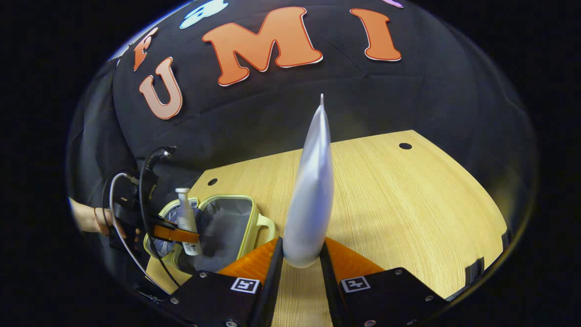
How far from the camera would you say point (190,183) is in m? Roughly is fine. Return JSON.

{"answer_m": 0.83}

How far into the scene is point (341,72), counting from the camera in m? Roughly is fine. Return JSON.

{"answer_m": 0.44}

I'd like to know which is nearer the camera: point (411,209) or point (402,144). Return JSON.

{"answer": "point (411,209)"}

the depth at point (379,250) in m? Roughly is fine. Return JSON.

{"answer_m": 0.24}

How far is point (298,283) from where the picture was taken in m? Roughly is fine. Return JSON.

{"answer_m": 0.23}

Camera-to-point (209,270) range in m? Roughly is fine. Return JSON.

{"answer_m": 0.28}

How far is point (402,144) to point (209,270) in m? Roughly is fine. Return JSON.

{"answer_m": 0.80}

